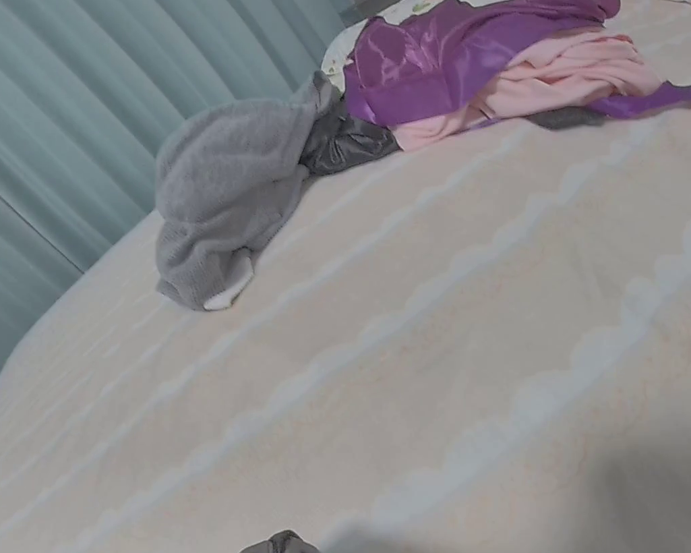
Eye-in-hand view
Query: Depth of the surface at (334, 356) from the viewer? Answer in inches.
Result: 6.7in
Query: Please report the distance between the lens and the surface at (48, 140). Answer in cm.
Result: 107.5cm
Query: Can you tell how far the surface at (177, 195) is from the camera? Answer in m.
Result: 0.282m
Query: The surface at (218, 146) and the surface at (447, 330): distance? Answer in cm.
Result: 27.1cm
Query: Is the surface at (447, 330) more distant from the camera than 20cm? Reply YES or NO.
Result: NO
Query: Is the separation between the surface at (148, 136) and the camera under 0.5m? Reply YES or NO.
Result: NO
